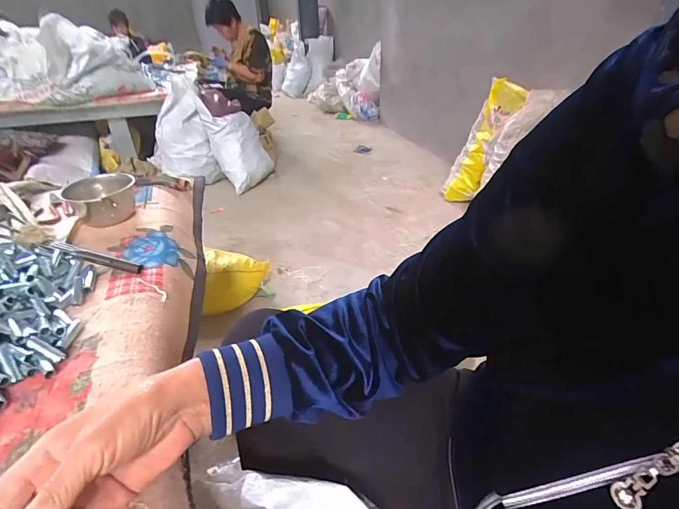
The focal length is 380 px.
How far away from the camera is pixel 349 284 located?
1372 millimetres

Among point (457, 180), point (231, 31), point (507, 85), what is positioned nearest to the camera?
point (507, 85)

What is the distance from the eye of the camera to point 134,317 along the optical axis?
474mm

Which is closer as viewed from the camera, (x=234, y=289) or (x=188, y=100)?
(x=234, y=289)

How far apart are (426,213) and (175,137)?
1.383 meters

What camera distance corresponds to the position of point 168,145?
2.069 metres

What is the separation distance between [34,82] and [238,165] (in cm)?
104.9

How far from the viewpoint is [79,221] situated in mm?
684

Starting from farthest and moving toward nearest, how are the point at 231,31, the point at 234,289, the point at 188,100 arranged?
1. the point at 231,31
2. the point at 188,100
3. the point at 234,289

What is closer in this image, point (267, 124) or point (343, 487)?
point (343, 487)

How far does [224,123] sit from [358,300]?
1.774 meters

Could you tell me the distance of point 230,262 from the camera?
129.6 cm

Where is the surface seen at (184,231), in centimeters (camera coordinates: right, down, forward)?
(-30.0, -4.5, 73.0)

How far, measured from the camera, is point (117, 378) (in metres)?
0.390

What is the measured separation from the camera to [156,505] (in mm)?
304

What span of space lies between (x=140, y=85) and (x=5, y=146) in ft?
2.574

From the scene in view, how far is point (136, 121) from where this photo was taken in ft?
7.301

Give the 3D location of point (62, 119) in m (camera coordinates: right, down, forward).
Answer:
(-1.539, -0.753, 2.093)

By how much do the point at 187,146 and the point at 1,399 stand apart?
5.771 feet

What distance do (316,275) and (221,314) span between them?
38.4cm

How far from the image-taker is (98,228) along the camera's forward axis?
0.673m

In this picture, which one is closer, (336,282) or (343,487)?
(343,487)

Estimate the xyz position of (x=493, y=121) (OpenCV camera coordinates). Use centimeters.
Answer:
(71.3, -61.5, 174.2)
